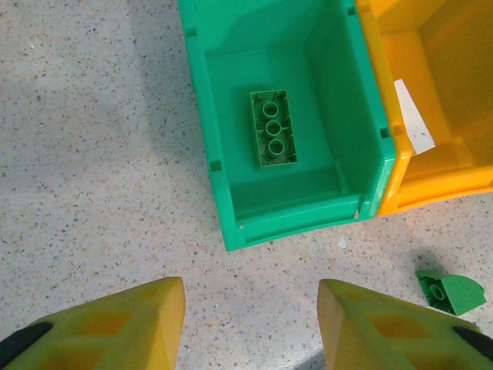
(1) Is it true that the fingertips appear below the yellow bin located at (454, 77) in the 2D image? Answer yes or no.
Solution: yes
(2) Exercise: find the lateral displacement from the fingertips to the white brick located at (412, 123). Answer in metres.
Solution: right by 0.132
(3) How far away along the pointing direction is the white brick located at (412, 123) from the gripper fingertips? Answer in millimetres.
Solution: 177
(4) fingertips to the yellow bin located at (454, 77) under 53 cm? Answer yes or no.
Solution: yes
